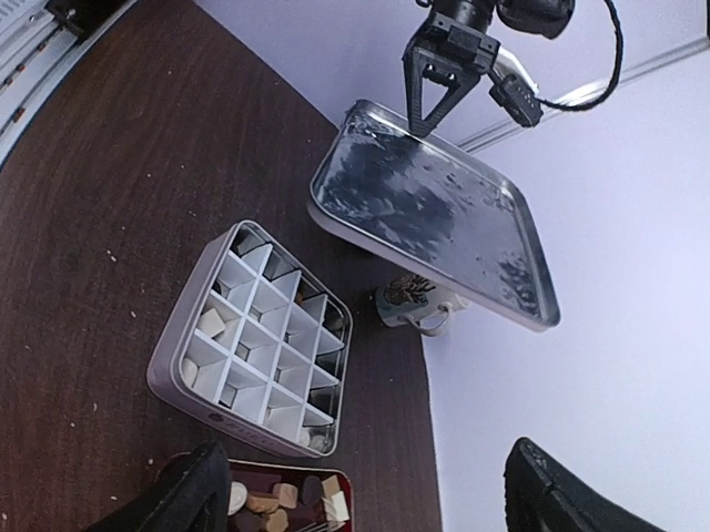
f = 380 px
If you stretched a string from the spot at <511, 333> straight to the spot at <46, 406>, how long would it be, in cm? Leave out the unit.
69.0
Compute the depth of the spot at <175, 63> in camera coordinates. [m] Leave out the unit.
0.403
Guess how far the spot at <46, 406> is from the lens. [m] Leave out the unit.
0.183
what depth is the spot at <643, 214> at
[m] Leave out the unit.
0.576
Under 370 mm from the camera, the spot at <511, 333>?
no
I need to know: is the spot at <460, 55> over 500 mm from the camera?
no
